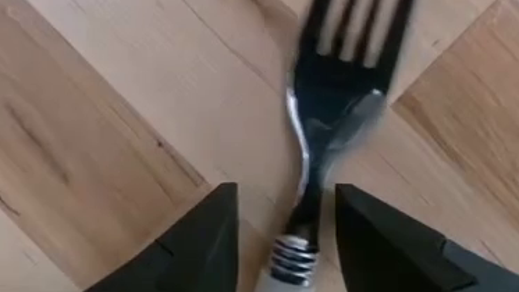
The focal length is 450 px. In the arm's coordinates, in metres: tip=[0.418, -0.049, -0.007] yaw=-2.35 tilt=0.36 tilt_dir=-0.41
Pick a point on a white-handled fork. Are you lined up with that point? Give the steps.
White-handled fork: pixel (333, 123)
Where the gripper would land: (293, 198)
Offset right in the picture ~ 0.009 m
Offset up in the picture ~ 0.018 m
Picture right, in the arm's axes = (cos(yaw), sin(yaw)) = (cos(-2.35), sin(-2.35)) = (-0.703, -0.711)
Picture up, in the arm's axes = (-sin(yaw), cos(yaw)) = (0.711, -0.703)
Move = offset right * picture right + offset up * picture up = 0.009 * (-0.703, -0.711) + 0.018 * (0.711, -0.703) = (0.006, -0.019) m
Goal = tip + move = (0.418, -0.049) + (0.006, -0.019) = (0.424, -0.068) m
Length of the move = sqrt(0.006**2 + (-0.019)**2) = 0.01992 m
Lined up (within 0.02 m)? 0.01992 < 0.02, so yes
